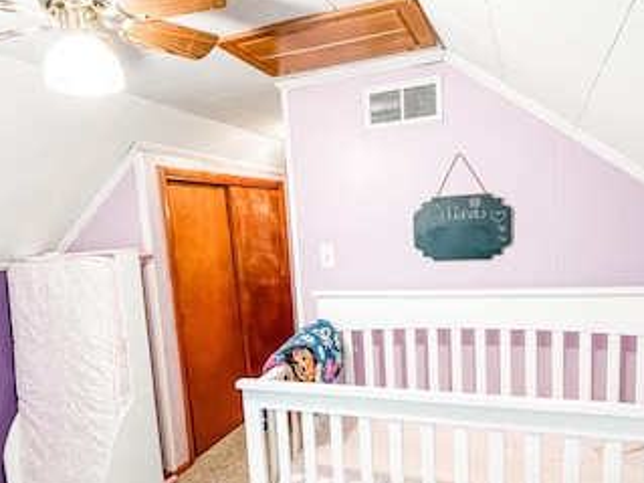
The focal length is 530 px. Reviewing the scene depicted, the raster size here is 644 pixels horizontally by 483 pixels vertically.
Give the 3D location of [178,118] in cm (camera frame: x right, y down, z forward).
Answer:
(-79, -65, 295)

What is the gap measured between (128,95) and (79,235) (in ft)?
3.07

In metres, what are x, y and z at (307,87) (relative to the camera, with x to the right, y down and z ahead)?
(-0.08, -0.72, 2.63)

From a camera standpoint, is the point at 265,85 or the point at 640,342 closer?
the point at 640,342

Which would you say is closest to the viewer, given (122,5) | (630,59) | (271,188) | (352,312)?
(630,59)

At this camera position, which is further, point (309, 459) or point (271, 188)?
point (271, 188)

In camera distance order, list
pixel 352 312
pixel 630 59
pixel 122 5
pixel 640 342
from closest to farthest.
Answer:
pixel 630 59, pixel 122 5, pixel 640 342, pixel 352 312

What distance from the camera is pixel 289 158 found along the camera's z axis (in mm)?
2668

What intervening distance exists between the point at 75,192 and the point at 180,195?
565 mm

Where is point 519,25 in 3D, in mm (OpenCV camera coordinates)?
(509, -547, 1458)

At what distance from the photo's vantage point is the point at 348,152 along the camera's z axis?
2566 millimetres

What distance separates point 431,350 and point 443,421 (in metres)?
0.92

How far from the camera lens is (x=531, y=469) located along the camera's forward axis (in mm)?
1358

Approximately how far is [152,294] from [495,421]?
195 centimetres

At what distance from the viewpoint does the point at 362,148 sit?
8.34 ft

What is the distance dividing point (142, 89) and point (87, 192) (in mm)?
693

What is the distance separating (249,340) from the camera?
366 centimetres

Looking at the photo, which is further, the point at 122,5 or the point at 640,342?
the point at 640,342

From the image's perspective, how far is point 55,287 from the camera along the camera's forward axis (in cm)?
244

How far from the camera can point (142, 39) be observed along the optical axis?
163 cm

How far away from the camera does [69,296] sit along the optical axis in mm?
2415

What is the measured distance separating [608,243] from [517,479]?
1.07 m

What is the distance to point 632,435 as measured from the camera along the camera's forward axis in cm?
128
